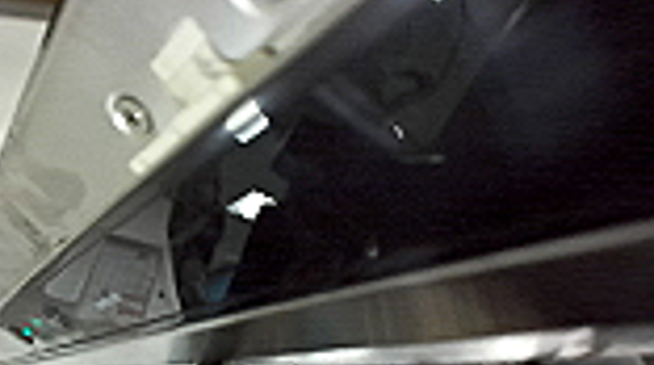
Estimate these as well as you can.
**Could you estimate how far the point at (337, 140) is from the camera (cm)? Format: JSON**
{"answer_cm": 8.0}

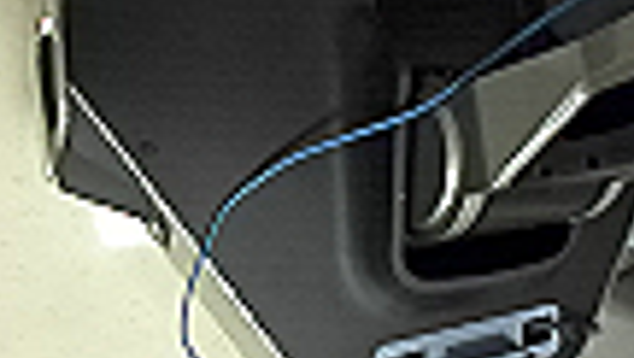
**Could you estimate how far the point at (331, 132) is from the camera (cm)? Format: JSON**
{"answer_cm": 40.7}

